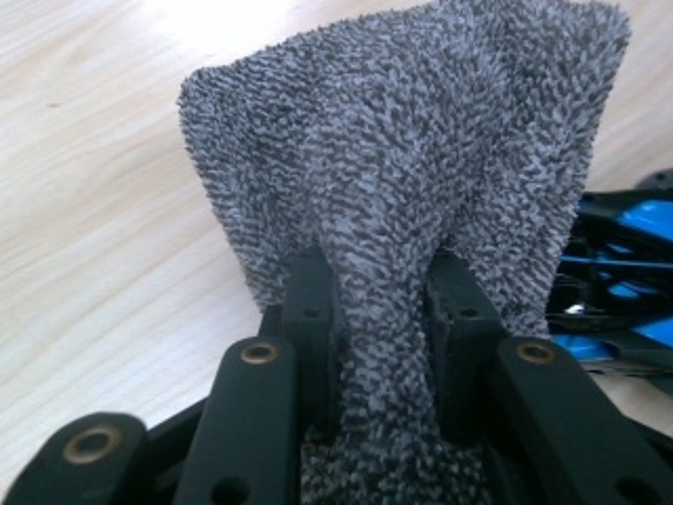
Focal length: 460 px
(1) which is deeper the grey cloth at (409, 158) or the spot at pixel (26, 34)
Solution: The spot at pixel (26, 34).
(2) I need to know which of the spot at pixel (619, 354) and the spot at pixel (301, 344) is farther from the camera.
Solution: The spot at pixel (619, 354).
(3) In three-dimensional space, how far apart are the spot at pixel (488, 81) and the grey cloth at (409, 158) in inches?
Solution: 1.0 in.
(4) Taking the spot at pixel (396, 480) as the closer one, how much farther is the spot at pixel (592, 257) in inches?
Solution: 3.0 in.
